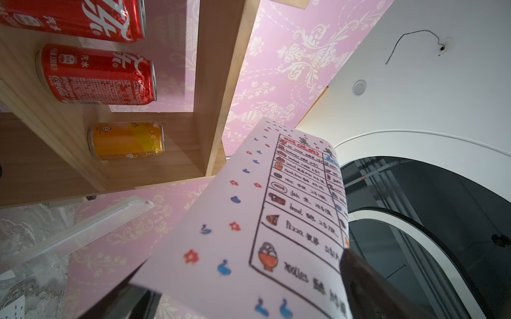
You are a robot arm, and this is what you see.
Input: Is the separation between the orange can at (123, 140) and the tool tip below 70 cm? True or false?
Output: true
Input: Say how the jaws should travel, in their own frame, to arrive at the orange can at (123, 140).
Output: left: 23.3 cm, down: 3.2 cm and forward: 23.6 cm
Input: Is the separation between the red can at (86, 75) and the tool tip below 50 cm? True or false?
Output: true
